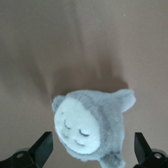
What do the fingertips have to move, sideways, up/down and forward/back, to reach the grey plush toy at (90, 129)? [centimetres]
The move is 0.1 cm left, 2.3 cm up and 2.3 cm back.

